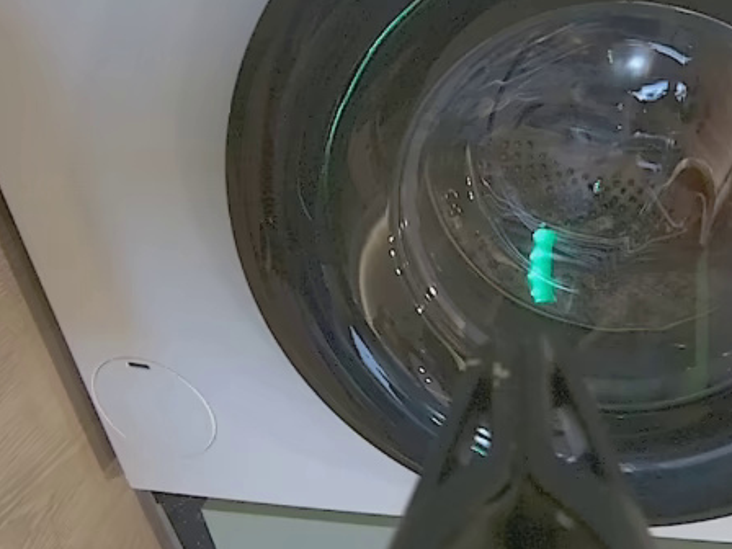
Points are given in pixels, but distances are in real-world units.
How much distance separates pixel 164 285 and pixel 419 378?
0.691 ft

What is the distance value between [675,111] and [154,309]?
0.427 m

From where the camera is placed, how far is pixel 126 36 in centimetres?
54.3

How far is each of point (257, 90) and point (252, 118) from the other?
0.019 metres

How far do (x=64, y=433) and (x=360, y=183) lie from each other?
0.413 metres

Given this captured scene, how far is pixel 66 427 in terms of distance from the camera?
0.785 meters

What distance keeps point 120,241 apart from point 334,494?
28.6 cm

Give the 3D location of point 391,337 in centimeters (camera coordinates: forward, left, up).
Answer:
(58.3, -1.9, -4.5)

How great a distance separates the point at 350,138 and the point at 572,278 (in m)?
0.184

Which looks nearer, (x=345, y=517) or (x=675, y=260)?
(x=675, y=260)

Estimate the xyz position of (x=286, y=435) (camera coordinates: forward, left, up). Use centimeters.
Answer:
(71.1, 6.4, -13.7)

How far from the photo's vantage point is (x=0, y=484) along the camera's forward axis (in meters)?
0.717

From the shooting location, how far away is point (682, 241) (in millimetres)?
513

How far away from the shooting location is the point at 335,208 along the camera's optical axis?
21.20 inches

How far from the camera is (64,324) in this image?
0.724 meters

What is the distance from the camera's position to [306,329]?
1.919 feet

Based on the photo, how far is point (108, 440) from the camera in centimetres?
79.5

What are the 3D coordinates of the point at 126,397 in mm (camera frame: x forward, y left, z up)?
(749, 201, -107)

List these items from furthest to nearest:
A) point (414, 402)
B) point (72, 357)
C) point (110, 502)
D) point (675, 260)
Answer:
point (110, 502), point (72, 357), point (414, 402), point (675, 260)

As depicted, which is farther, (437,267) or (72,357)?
(72,357)

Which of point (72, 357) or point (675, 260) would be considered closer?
point (675, 260)

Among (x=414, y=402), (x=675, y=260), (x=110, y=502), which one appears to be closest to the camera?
(x=675, y=260)

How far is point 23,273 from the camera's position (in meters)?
0.722
